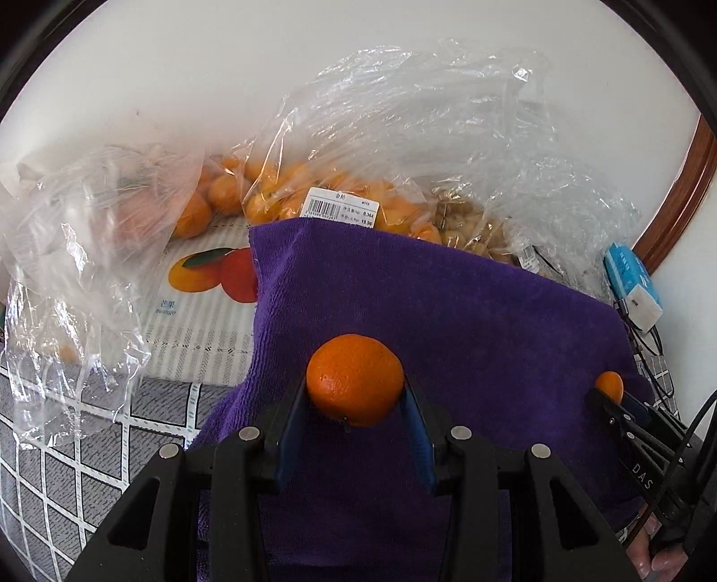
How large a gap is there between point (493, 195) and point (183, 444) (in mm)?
304

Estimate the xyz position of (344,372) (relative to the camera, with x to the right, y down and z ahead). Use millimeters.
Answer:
(-4, 23, 100)

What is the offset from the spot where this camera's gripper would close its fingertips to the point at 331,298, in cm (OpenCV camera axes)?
(-1.3, -4.1, 2.5)

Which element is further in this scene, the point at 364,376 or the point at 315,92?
the point at 315,92

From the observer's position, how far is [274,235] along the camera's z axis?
0.554ft

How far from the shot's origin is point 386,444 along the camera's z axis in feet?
0.405

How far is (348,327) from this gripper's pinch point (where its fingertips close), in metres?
0.035

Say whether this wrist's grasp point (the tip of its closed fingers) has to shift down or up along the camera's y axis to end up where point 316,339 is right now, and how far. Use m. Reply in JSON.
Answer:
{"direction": "up", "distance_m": 0.020}

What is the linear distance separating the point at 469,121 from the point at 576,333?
0.736ft

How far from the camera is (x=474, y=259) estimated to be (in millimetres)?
184

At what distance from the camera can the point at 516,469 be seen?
0.202 feet

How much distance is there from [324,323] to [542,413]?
16.7 cm

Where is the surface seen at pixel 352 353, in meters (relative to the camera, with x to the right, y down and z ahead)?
(-0.001, 0.016, 0.106)

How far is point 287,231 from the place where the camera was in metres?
0.168

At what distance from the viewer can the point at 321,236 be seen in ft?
0.543

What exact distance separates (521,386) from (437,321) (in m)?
0.080

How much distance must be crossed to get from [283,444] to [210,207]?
21.0 cm

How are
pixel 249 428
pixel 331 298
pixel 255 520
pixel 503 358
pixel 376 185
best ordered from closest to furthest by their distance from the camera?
pixel 255 520 → pixel 249 428 → pixel 331 298 → pixel 503 358 → pixel 376 185

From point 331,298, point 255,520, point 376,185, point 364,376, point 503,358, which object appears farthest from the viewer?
point 376,185

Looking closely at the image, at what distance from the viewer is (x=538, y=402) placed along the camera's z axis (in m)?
0.160

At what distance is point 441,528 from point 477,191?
269 millimetres

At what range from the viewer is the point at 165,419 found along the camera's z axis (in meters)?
0.113

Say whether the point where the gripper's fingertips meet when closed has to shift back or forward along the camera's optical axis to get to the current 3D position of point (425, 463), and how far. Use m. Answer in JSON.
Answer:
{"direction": "back", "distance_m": 0.059}

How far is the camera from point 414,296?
0.183 m

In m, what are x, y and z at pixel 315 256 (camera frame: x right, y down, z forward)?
(-0.023, -0.032, 0.159)

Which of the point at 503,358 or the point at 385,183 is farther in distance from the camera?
the point at 385,183
